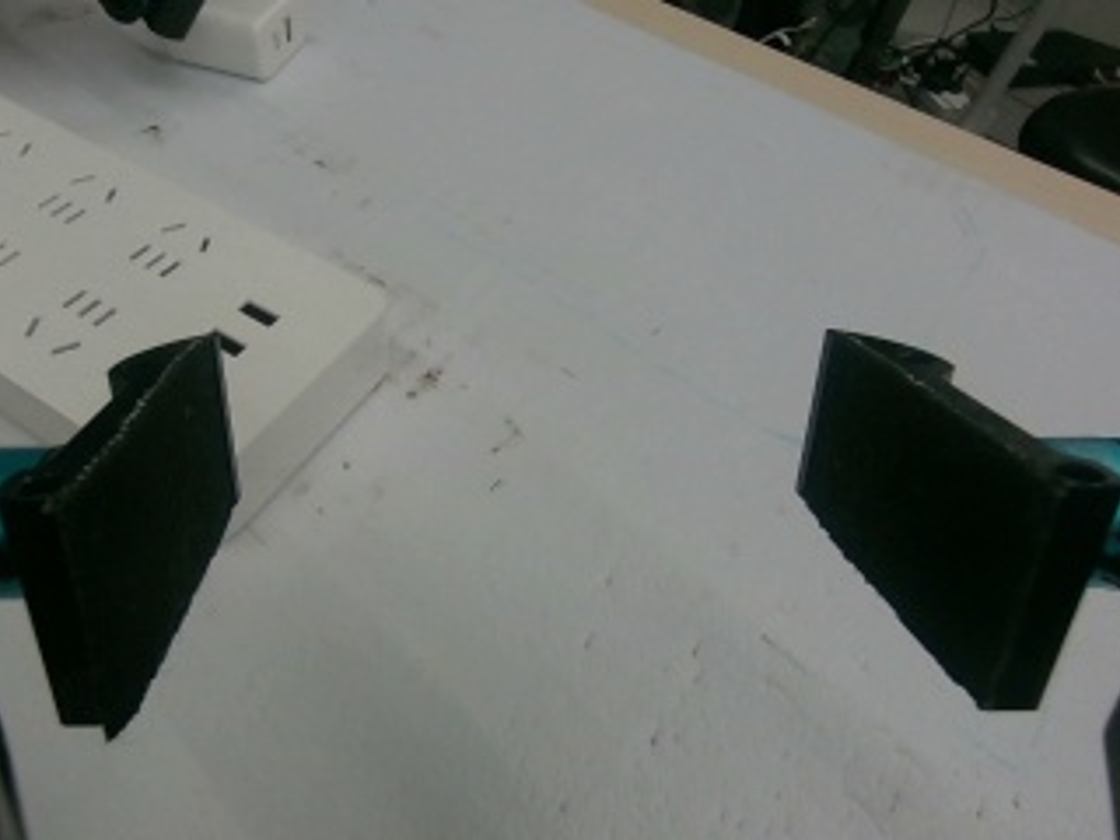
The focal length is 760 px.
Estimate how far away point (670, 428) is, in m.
0.24
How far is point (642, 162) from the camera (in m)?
0.33
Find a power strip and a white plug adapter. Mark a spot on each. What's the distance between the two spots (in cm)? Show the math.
Power strip: pixel (12, 250), depth ≈ 23.0 cm
White plug adapter: pixel (243, 40), depth ≈ 33.8 cm
Difference in the image plane ≈ 12.4 cm
Depth difference = 33.8 - 23.0 = 10.8 cm
Distance = sqrt(difference in the image plane^2 + depth difference^2) = sqrt(12.4^2 + 10.8^2) = 16.4 cm
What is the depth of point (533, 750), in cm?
18.0
